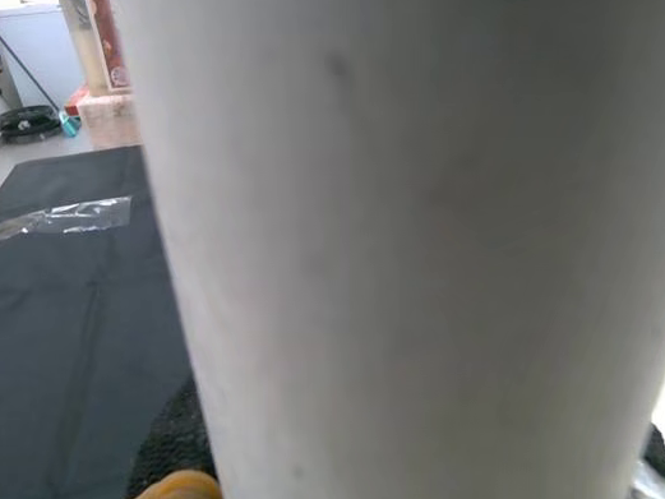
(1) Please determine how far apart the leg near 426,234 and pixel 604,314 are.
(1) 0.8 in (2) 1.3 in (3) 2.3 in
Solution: 1
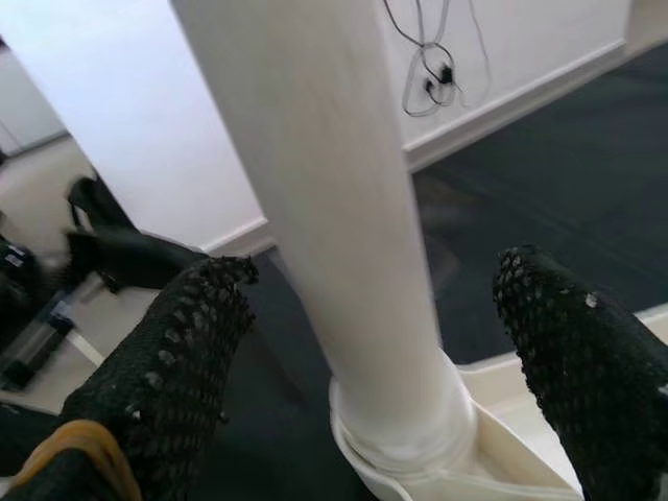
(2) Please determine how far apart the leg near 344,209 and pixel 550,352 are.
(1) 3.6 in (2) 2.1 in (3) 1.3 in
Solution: 2
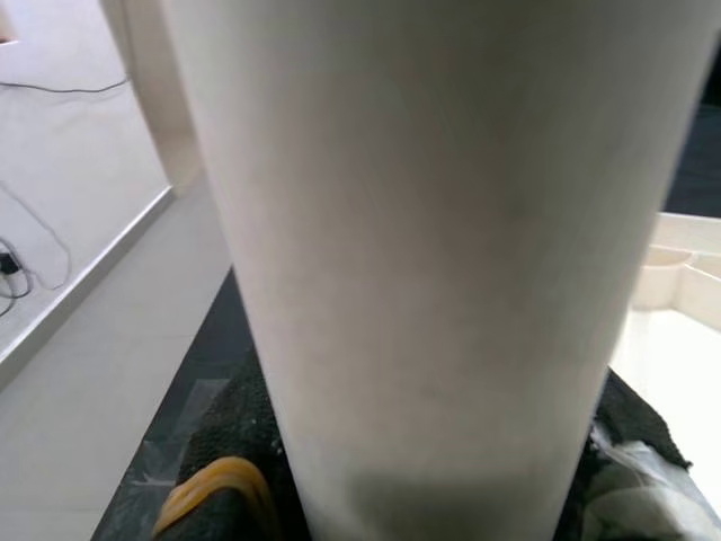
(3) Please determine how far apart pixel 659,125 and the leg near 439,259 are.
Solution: 1.1 in
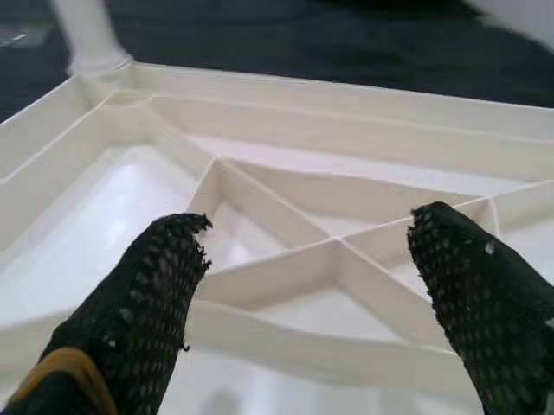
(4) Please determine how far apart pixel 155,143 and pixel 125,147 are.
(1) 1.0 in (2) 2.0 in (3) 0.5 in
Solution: 1
